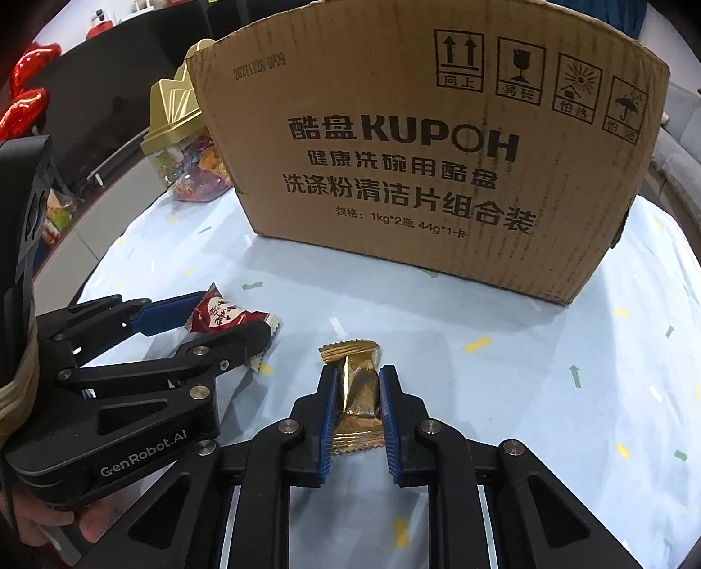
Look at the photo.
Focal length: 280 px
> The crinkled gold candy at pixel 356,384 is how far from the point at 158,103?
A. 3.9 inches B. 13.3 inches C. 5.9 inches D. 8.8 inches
B. 13.3 inches
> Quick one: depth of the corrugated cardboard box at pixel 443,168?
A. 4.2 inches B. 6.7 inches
A. 4.2 inches
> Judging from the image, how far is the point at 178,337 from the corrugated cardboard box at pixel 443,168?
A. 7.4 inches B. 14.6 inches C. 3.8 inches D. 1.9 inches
A. 7.4 inches
